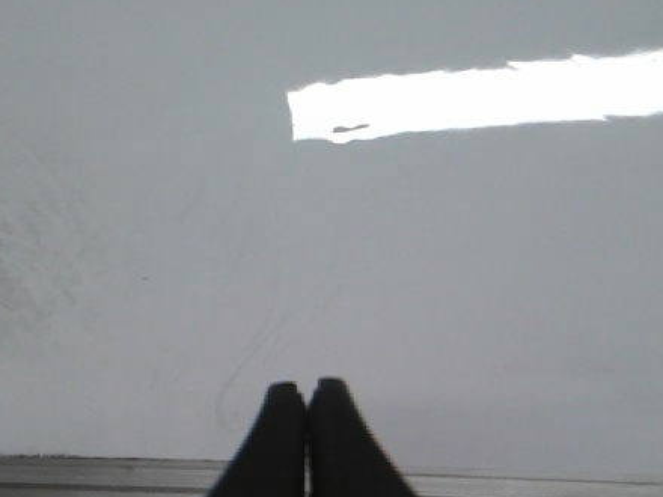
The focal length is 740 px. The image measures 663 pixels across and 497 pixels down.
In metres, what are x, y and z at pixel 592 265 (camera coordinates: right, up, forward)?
(0.092, -0.006, 0.265)

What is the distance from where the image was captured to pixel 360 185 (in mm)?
290

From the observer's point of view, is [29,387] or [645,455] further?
[29,387]

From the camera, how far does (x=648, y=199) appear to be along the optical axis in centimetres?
26.9

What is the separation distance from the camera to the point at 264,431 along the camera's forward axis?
0.314 ft

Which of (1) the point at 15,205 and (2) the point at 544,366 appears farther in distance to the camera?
(1) the point at 15,205

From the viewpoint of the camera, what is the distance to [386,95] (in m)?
0.299

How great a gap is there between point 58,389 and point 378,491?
0.234 meters

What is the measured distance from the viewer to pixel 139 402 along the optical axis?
11.00 inches

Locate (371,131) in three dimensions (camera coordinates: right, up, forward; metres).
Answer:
(0.016, 0.047, 0.295)

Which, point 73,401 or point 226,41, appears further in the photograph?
point 226,41

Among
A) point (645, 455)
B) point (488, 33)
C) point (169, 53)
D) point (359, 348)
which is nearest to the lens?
point (645, 455)

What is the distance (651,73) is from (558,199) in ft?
0.200

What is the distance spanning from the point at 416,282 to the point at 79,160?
0.155 meters

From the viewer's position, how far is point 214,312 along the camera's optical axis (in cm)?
28.4

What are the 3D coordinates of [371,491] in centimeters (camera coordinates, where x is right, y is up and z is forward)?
(0.4, -2.7, 8.2)

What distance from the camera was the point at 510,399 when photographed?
0.843 feet

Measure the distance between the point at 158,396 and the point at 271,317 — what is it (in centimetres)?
5.2

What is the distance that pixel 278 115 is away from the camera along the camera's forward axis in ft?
1.000

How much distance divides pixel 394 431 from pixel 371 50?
0.153 meters

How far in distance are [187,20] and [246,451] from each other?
0.272m

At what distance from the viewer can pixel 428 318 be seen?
0.886 feet

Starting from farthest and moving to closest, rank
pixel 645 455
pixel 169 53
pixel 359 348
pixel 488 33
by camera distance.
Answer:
pixel 169 53 > pixel 488 33 > pixel 359 348 > pixel 645 455
